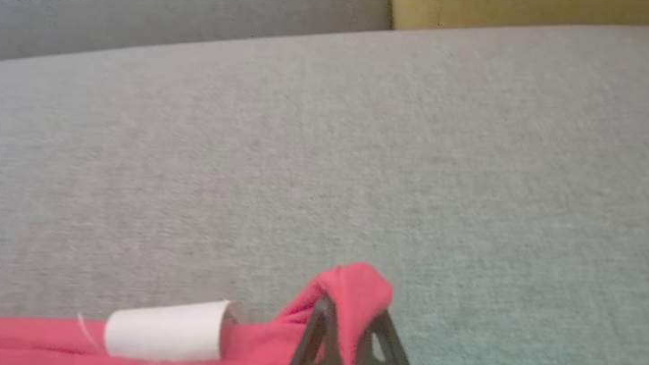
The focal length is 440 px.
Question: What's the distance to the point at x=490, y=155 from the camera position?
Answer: 183 mm or so.

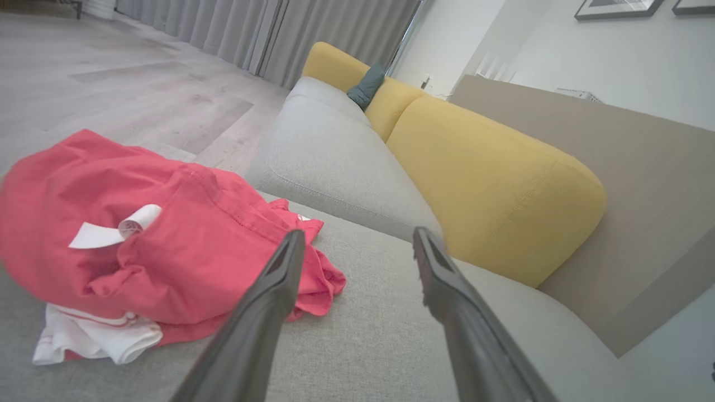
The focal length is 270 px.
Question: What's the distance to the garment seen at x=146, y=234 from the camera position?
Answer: 180 mm or so.

